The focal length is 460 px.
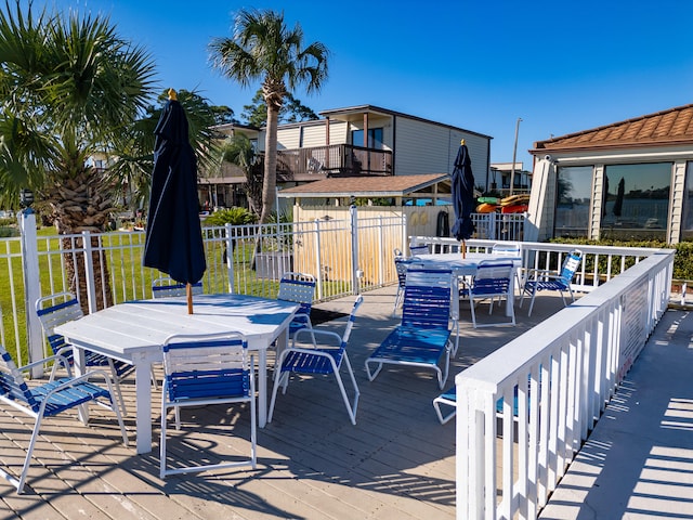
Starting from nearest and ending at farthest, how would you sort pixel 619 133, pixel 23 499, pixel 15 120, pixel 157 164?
pixel 23 499 → pixel 157 164 → pixel 15 120 → pixel 619 133

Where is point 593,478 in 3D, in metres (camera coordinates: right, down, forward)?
(1.49, 1.31, 2.77)

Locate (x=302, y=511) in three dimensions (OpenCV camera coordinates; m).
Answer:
(-0.25, 1.45, 2.65)

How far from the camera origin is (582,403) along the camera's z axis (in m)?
3.15

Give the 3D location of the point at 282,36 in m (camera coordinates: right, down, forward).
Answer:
(-2.21, -7.66, 15.77)

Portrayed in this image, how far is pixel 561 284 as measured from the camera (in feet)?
24.8

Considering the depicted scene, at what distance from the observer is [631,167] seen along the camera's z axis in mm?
10453

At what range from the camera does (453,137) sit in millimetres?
24031

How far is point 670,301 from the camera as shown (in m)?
7.80

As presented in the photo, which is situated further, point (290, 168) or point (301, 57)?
point (290, 168)

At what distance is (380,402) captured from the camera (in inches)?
163

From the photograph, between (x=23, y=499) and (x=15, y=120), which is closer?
(x=23, y=499)

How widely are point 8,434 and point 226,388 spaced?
6.40ft

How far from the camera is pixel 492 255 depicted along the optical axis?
309 inches

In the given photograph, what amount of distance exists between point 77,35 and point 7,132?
1370 mm

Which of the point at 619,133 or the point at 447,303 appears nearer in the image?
the point at 447,303

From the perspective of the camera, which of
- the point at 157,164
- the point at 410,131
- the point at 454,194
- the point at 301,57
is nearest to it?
the point at 157,164

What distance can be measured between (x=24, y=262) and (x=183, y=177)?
218cm

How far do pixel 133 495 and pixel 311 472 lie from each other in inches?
43.0

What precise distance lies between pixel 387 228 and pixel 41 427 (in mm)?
8361

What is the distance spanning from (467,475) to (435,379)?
114 inches

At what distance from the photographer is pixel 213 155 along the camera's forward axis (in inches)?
289

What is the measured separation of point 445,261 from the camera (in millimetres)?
7344
